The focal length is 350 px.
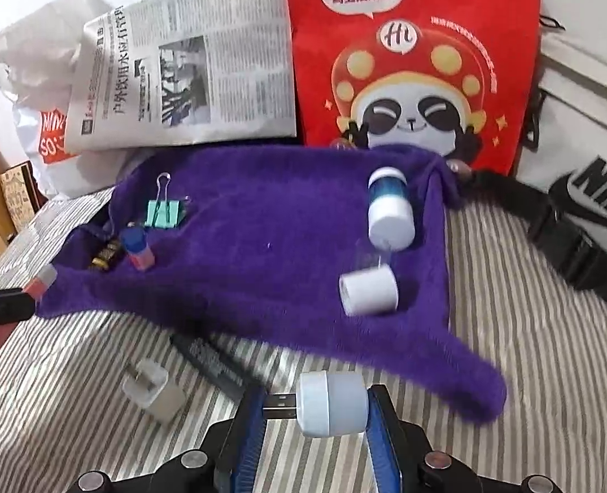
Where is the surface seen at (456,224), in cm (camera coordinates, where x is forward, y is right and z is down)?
(29.7, 13.9, -2.4)

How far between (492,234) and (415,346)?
0.563 ft

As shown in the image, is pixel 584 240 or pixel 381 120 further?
pixel 381 120

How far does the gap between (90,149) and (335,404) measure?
370mm

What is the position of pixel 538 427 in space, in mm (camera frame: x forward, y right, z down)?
(151, 141, 101)

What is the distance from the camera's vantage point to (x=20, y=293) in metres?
0.172

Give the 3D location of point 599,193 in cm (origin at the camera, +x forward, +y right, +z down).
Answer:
(22.2, 25.7, -6.1)

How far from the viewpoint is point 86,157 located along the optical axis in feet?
1.254

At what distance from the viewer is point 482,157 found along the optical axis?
1.027 feet

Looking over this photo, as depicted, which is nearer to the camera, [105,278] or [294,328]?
[294,328]

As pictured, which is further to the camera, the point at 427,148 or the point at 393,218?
the point at 427,148

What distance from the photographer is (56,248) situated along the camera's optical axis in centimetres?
35.5

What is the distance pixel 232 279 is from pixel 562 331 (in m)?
0.254

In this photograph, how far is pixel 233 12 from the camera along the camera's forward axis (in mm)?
290

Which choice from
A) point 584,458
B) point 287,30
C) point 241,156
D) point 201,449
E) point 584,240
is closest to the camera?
point 201,449

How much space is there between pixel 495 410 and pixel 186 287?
0.202 m

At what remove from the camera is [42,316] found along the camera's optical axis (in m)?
0.264

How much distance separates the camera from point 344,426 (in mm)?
99

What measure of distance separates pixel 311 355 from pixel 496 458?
0.130 metres

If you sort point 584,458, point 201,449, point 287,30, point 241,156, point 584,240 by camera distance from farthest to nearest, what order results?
point 241,156 > point 287,30 > point 584,240 > point 584,458 > point 201,449

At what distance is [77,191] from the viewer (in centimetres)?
43.3

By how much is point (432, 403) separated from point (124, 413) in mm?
197

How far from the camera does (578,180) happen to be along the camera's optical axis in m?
0.240
